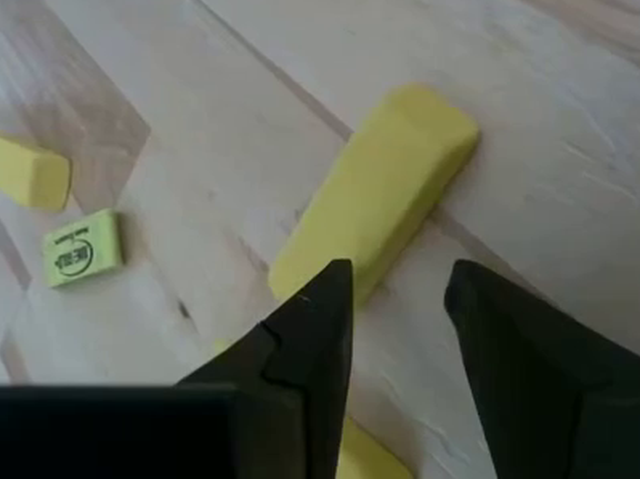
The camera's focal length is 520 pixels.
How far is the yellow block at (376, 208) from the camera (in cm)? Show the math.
True span: about 2.3 cm
Endpoints: (328, 174), (414, 236)
Span in pixels = sqrt((414 - 328)^2 + (236 - 174)^2) = 106 px
Depth = focal length * true span / span in pixels = 520 * 2.3 / 106 = 11.3 cm
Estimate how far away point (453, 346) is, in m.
0.111
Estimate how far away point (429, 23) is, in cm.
11.6
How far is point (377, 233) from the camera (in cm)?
11.0
